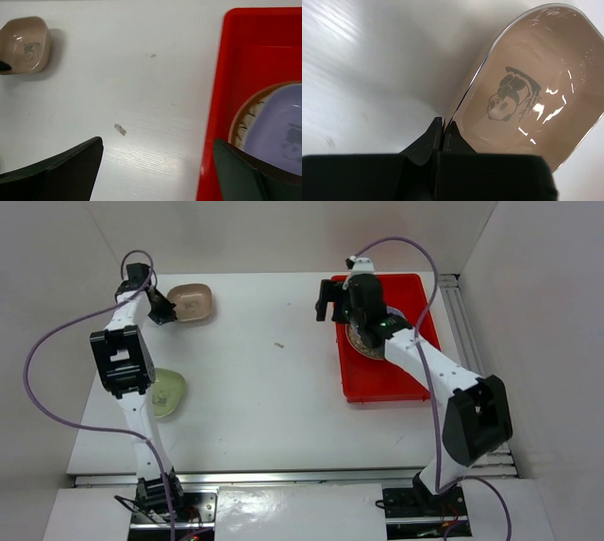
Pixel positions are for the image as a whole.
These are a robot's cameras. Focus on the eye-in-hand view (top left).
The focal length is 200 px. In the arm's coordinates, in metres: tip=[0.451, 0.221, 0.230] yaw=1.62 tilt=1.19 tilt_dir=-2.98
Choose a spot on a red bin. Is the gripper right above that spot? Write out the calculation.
Red bin: at (250, 33)
Spot straight below the gripper: (192, 162)
Offset right in the image ~ 0.113 m
Offset up in the image ~ 0.212 m
Image right, in the arm's axes = (cos(yaw), sin(yaw)) = (cos(1.62), sin(1.62)) = (-0.049, 0.999)
Image up, in the arm's axes = (-sin(yaw), cos(yaw)) = (-0.999, -0.049)
Move = offset right * image right + offset up * image up = 0.113 * (-0.049, 0.999) + 0.212 * (-0.999, -0.049) = (-0.217, 0.102) m
Goal = tip + move = (0.451, 0.221) + (-0.217, 0.102) = (0.234, 0.323) m
Length of the move = sqrt((-0.217)**2 + 0.102**2) = 0.240 m
Lined up (within 0.02 m)? 0.240 >= 0.02, so no
